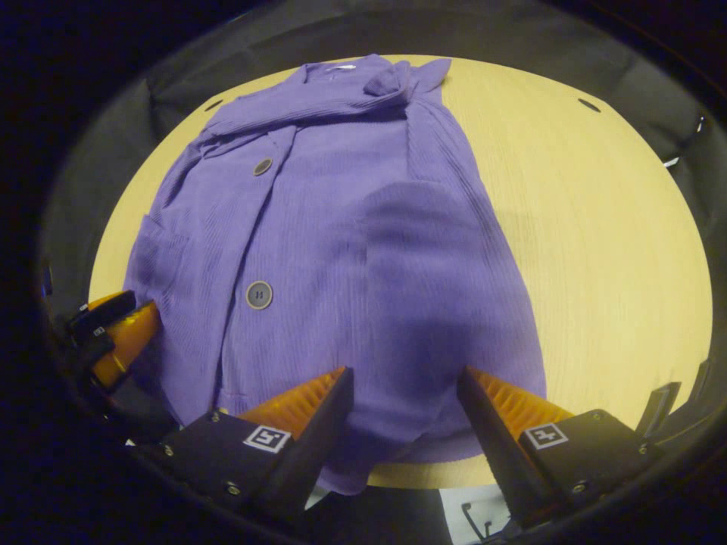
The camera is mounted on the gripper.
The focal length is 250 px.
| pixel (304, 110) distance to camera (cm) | 19.4 |
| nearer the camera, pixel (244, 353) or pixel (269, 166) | pixel (244, 353) |
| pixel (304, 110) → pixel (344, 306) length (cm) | 22.4 |
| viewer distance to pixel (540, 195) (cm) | 15.2 |
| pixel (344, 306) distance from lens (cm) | 14.0 |
